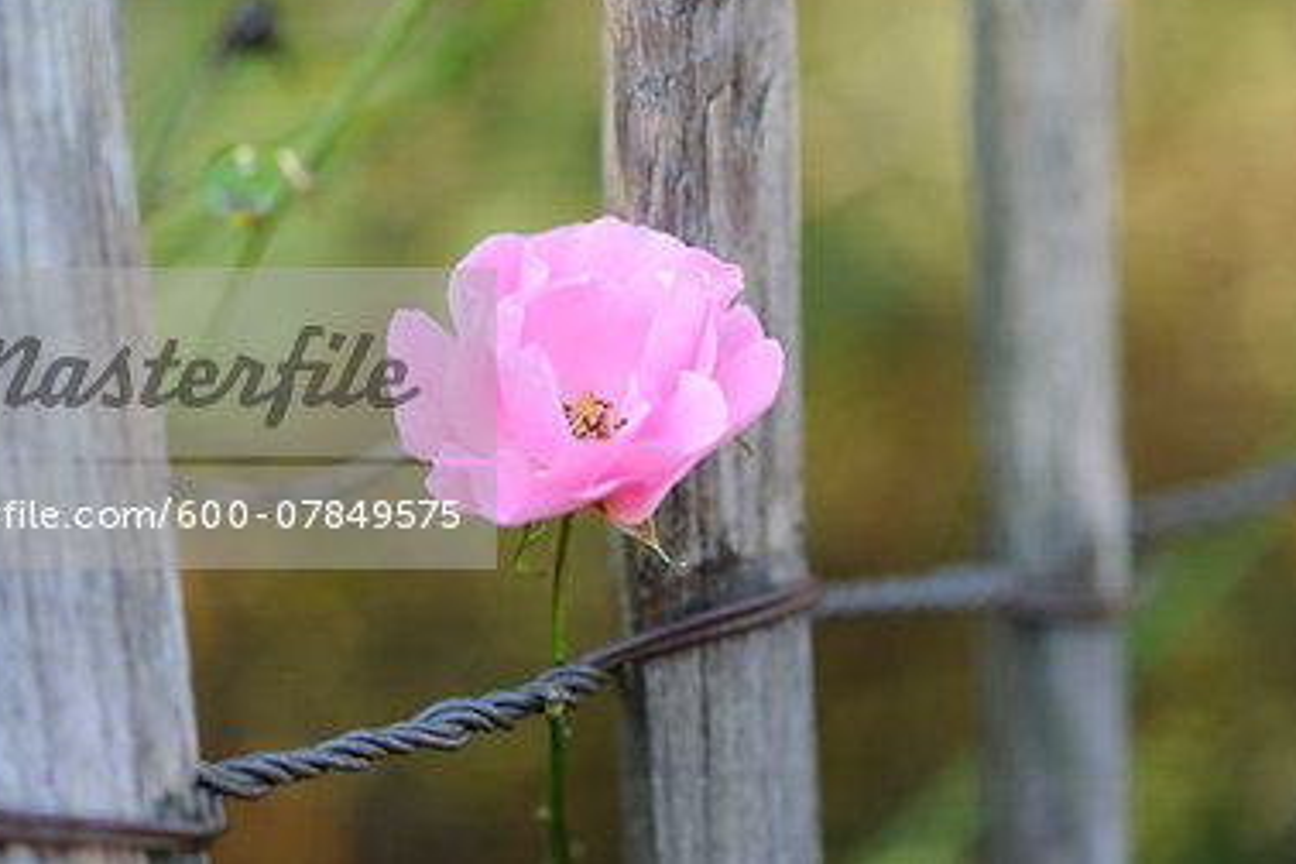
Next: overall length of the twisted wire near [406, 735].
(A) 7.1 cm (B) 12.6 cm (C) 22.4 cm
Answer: (A) 7.1 cm
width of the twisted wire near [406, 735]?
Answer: 0.5 cm
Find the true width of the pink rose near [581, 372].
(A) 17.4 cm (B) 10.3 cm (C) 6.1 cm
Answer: (C) 6.1 cm
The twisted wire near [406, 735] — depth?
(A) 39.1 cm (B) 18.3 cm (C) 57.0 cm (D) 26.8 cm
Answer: (A) 39.1 cm
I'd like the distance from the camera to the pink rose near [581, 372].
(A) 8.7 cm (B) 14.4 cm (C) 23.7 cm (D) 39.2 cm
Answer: (D) 39.2 cm
